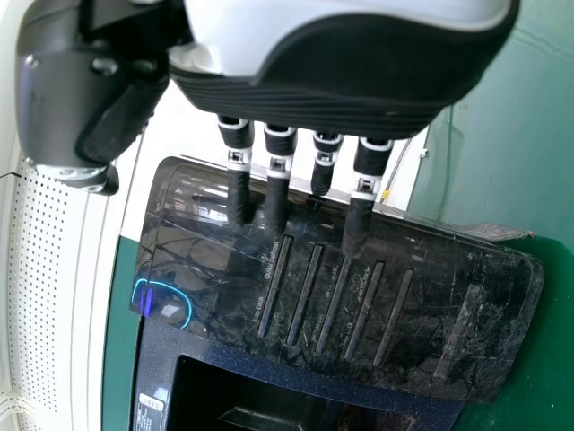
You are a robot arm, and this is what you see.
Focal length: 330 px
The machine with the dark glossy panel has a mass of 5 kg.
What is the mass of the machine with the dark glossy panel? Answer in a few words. 5 kg
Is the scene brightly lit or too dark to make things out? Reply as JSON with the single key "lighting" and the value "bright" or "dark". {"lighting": "bright"}
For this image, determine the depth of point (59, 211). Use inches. 23.1 in
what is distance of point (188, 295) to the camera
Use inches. 7.1 in
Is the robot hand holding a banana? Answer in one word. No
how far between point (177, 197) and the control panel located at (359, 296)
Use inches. 4.5 in
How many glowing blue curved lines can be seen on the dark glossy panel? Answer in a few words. One blue curve
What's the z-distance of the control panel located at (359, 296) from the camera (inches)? 6.9 in
